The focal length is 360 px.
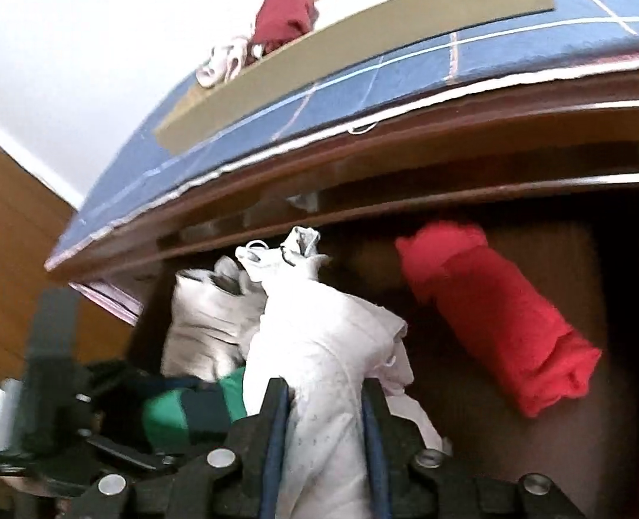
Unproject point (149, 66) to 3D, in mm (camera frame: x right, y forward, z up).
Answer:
(-452, 808, 531)

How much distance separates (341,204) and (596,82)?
0.153 metres

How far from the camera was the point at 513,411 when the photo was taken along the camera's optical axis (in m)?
0.176

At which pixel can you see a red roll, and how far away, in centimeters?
[493, 319], 18.7 centimeters

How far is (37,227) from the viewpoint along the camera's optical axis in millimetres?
1303

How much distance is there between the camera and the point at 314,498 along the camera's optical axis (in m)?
0.083

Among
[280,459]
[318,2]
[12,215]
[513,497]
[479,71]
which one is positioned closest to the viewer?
[513,497]

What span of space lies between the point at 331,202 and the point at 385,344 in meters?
0.107

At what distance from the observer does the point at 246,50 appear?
33.1 cm

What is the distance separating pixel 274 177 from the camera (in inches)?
8.00

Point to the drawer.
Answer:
(611, 273)

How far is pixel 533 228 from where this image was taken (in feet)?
0.751

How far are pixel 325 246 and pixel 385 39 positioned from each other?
7.65 inches

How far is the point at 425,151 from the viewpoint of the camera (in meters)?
0.157

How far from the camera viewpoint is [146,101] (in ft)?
3.032

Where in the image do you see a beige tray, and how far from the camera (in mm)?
(375, 37), 192 mm

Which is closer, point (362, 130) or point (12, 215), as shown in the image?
point (362, 130)

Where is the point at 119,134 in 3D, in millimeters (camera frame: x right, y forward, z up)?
(-685, 1070, 444)

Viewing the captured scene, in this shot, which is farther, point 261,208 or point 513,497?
point 261,208

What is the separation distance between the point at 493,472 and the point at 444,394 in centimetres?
5.9
